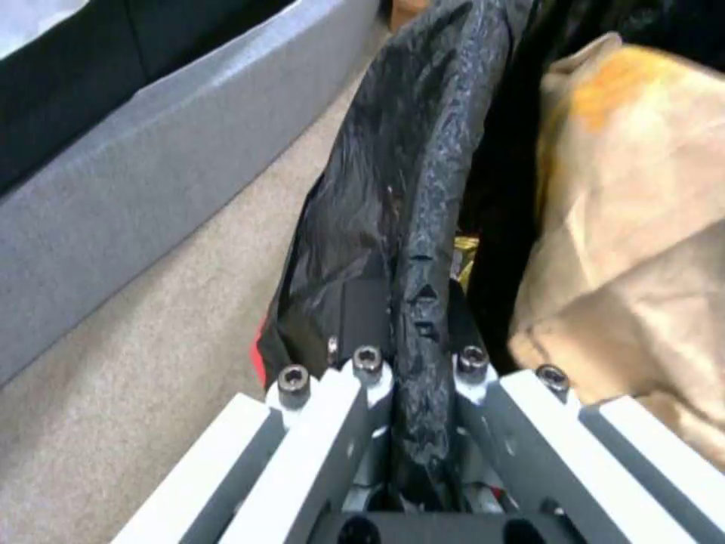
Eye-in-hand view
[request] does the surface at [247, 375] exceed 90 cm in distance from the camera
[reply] no
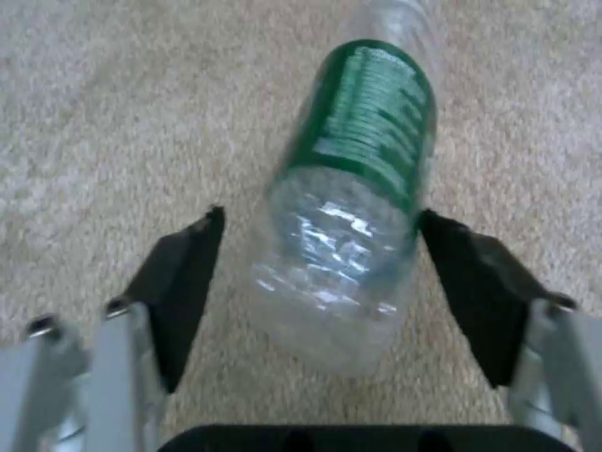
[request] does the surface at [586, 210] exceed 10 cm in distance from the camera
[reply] yes
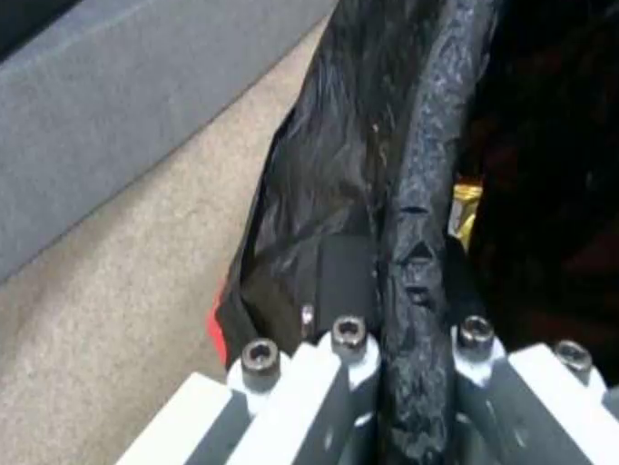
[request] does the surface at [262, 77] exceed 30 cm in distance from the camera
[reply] yes
